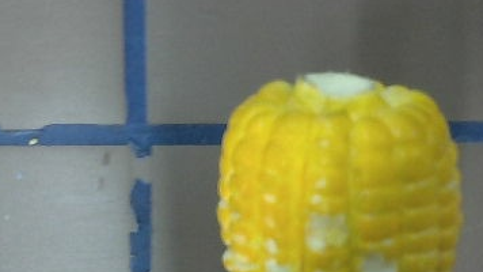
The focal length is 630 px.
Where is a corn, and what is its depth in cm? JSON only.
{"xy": [341, 180], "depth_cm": 11.9}
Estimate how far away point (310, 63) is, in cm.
30.8
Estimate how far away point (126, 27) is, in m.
0.298
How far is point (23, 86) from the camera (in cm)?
30.0
